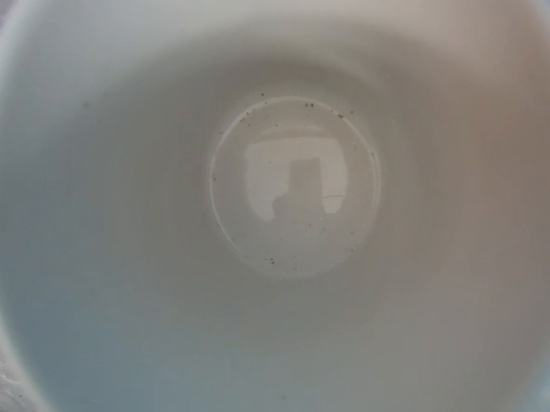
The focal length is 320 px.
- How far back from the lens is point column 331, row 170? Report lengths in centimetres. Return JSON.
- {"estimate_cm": 12.3}
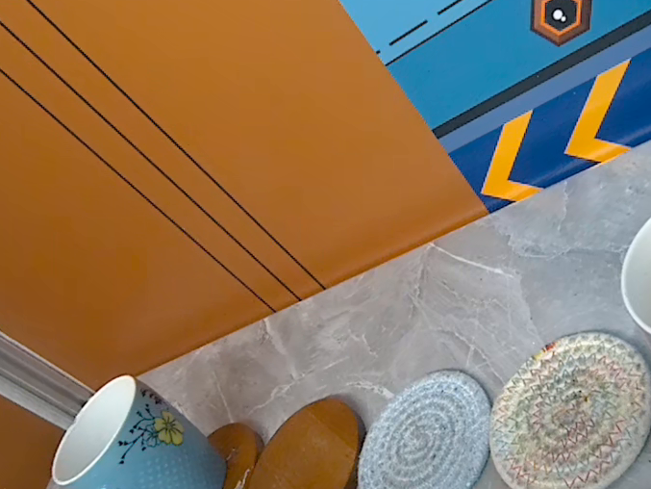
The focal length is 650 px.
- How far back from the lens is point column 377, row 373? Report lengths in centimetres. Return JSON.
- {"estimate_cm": 52.1}
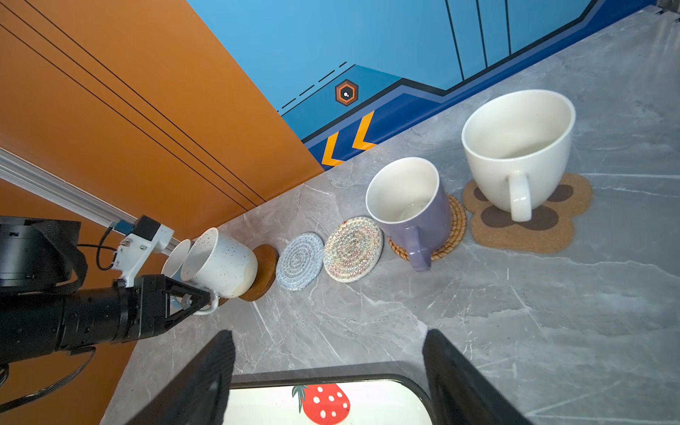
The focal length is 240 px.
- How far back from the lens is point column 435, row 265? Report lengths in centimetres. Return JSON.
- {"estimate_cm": 29.7}
